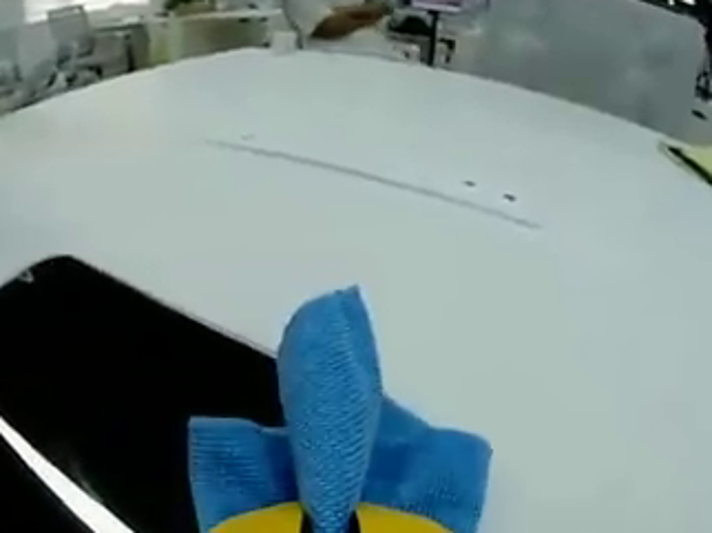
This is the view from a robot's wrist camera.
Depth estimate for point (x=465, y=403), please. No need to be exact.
Around 7 inches
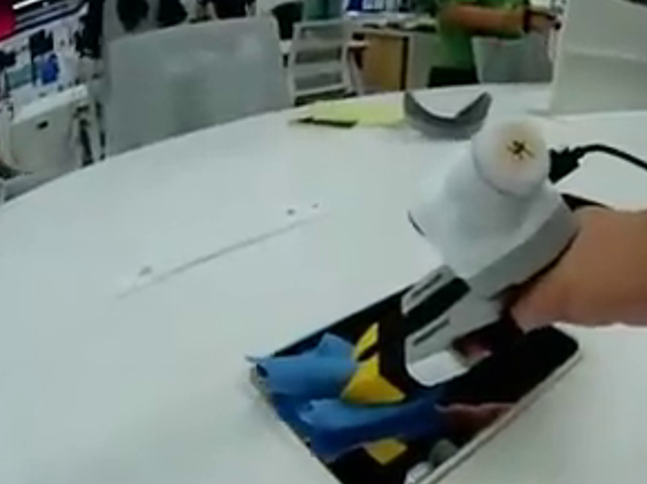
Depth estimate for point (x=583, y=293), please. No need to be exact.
Around 8 inches
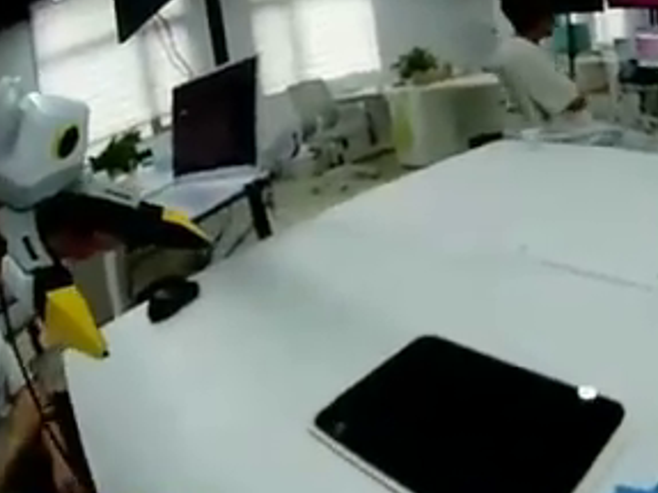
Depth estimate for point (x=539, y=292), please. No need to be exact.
Around 20 inches
